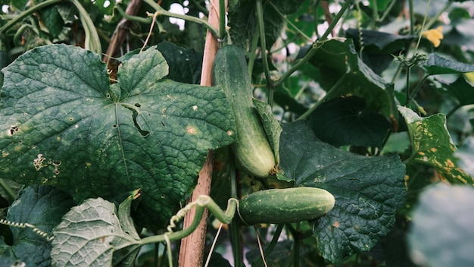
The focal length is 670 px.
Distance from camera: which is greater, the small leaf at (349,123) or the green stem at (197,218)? small leaf
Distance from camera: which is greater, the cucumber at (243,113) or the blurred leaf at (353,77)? blurred leaf
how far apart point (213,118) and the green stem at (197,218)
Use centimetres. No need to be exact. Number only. 15
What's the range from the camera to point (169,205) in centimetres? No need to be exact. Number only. 85
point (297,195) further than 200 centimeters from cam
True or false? False
